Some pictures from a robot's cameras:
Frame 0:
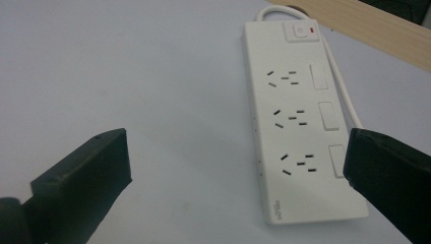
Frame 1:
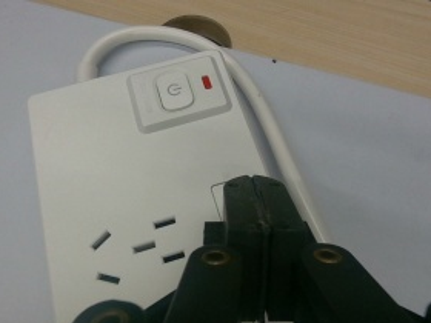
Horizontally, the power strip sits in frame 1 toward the left.
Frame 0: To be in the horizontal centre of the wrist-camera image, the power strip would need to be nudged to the left.
